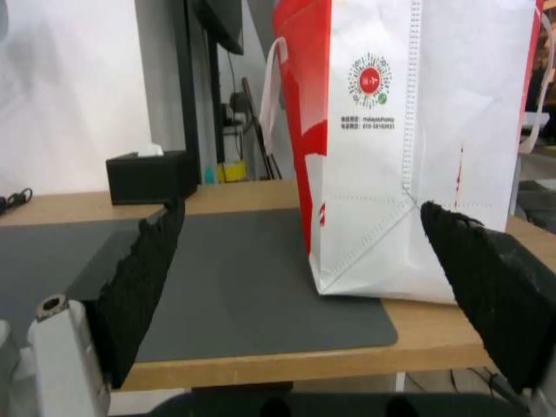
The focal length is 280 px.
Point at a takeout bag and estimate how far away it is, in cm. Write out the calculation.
Pixel: (383, 174)
Edge pixels: (292, 152), (518, 152)
Apparent size = 518 − 292 = 226 px
True size ≈ 25.3 cm
Depth = focal length × true size ÷ apparent size = 280 × 25.3 ÷ 226 = 31.3 cm
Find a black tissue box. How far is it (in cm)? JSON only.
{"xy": [148, 177], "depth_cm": 71.9}
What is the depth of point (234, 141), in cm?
196.5
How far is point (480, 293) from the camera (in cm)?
9.2
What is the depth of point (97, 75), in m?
0.836
